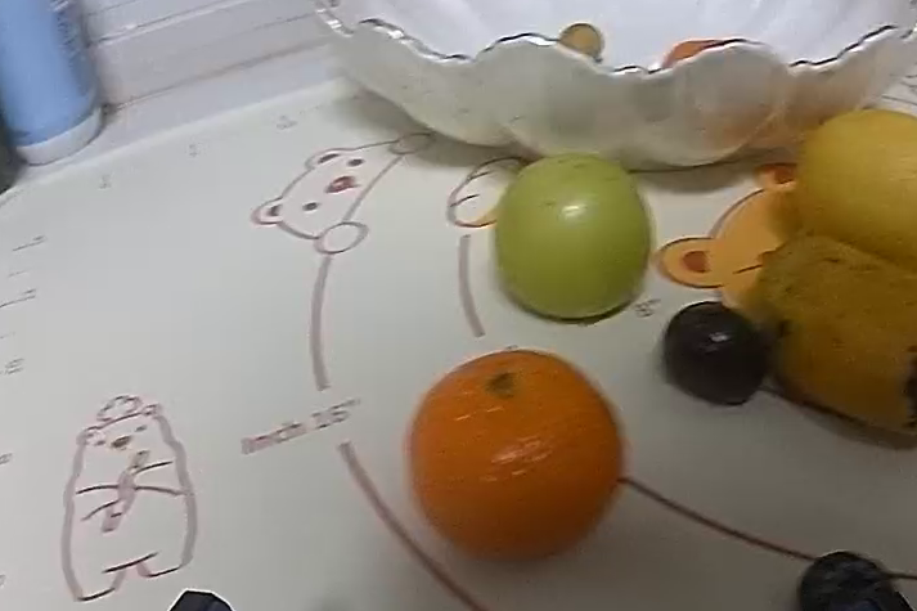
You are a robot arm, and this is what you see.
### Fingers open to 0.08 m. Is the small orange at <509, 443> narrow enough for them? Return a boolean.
true

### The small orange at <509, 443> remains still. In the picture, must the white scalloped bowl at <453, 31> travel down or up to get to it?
down

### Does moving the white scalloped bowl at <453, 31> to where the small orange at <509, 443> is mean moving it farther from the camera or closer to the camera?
closer

